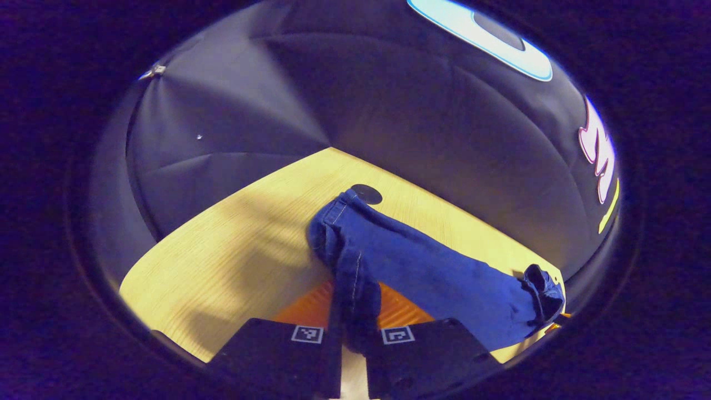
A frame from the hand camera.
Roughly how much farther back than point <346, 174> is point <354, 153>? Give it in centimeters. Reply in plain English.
Roughly 5.7 centimeters farther from the camera.

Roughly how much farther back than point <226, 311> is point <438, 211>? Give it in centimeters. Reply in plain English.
Roughly 22.6 centimeters farther from the camera.

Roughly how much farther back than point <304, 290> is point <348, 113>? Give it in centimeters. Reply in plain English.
Roughly 16.4 centimeters farther from the camera.

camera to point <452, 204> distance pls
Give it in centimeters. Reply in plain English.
Approximately 35.8 centimeters.

